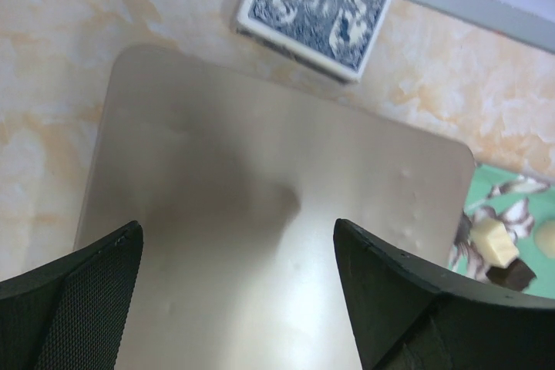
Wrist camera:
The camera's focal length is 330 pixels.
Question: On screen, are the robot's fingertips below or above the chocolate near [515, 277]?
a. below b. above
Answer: b

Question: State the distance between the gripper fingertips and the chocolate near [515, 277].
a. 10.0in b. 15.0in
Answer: a

